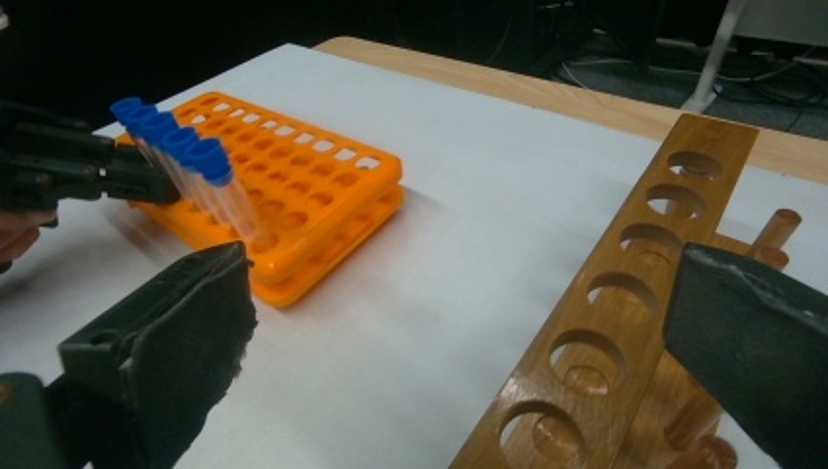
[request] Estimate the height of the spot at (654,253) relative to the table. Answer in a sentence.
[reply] It's 7.7 centimeters up.
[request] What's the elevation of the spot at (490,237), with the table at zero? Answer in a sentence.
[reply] Its height is 0.0 centimeters.
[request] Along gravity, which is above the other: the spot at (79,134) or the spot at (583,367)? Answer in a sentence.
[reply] The spot at (79,134) is higher.
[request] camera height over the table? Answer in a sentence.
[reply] The camera is at 21.0 centimeters.
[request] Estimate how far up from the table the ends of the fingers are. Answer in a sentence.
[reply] The drop is 12.7 centimeters.
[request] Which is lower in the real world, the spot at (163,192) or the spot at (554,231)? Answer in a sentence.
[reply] The spot at (554,231) is lower.
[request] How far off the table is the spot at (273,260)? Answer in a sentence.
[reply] It's 4.8 centimeters up.
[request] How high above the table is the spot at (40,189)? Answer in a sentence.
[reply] It's 9.4 centimeters up.
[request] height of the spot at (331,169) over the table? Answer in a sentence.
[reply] Its height is 4.4 centimeters.
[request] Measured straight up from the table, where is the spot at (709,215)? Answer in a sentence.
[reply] Its height is 8.5 centimeters.
